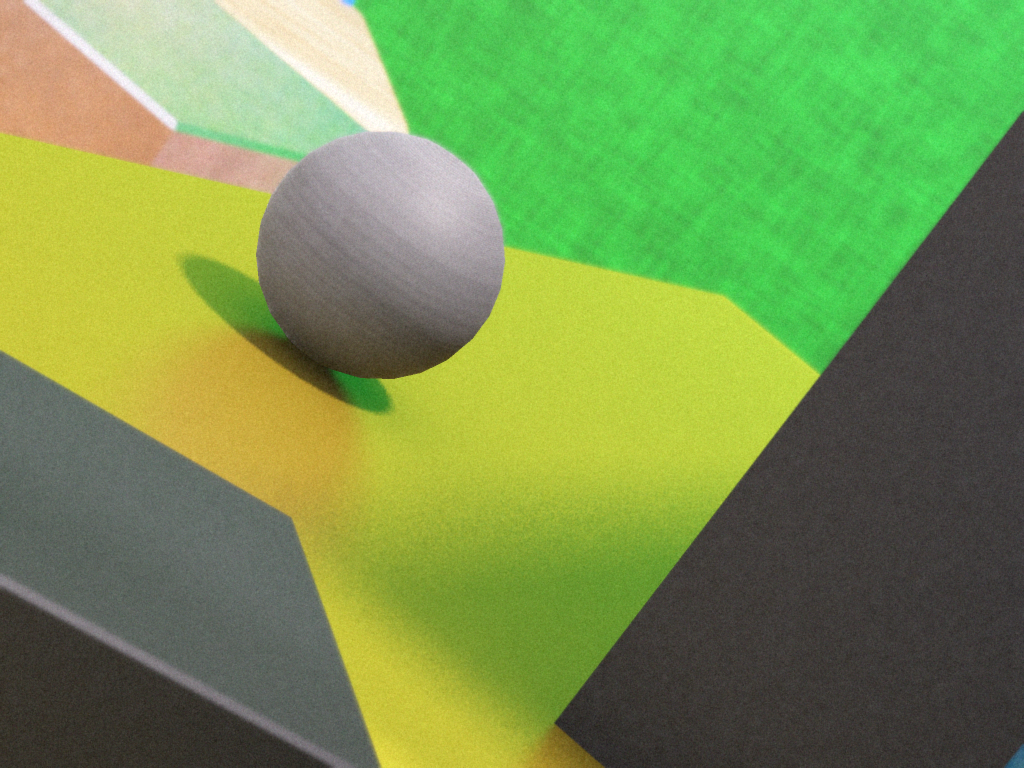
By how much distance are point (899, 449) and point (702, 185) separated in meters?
3.162

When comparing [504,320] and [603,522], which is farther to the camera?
[504,320]

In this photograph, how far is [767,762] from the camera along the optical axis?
470 mm

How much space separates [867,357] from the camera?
1.530 feet

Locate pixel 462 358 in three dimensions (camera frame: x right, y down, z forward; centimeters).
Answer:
(-1.0, -0.5, 64.9)

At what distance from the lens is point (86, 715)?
0.330 metres

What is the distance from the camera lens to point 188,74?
1.864m

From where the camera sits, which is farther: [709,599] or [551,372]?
[551,372]

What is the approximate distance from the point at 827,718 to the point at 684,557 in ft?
0.101

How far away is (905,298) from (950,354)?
0.010 meters

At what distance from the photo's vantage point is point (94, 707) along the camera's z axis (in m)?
0.330

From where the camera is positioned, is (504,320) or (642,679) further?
(504,320)

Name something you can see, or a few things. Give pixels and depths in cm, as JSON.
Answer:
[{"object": "ball", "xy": [380, 254], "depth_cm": 55.0}]

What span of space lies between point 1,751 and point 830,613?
6.61 inches

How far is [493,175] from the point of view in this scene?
3.578 metres

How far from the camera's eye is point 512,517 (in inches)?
22.36

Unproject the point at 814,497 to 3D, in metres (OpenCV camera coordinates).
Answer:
(0.043, 0.016, 0.469)

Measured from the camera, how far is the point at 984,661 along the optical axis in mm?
460
